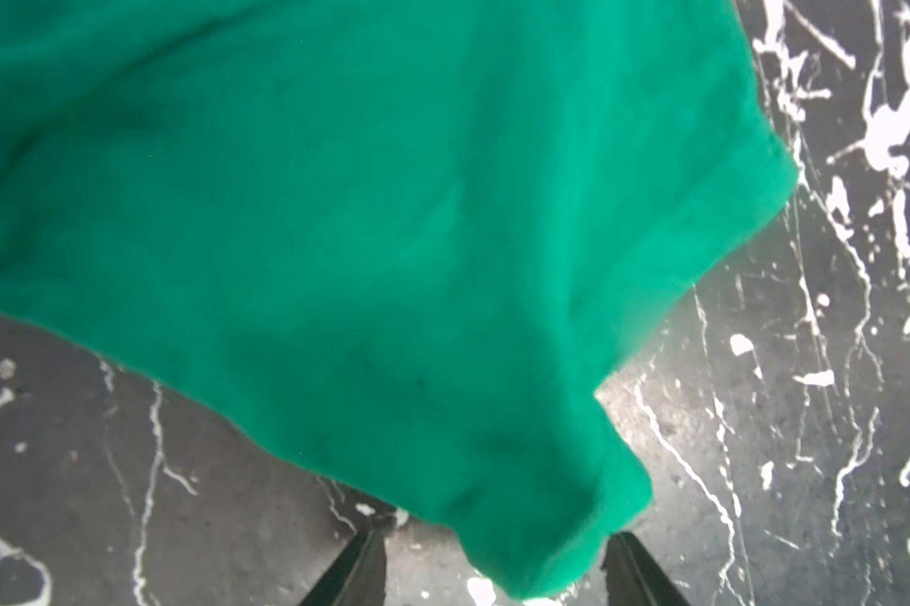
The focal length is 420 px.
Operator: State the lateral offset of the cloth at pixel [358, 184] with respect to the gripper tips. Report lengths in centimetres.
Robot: 3.7 cm left, more or less.
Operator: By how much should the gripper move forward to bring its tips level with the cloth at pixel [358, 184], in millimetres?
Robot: Roughly 51 mm ahead of the tips.
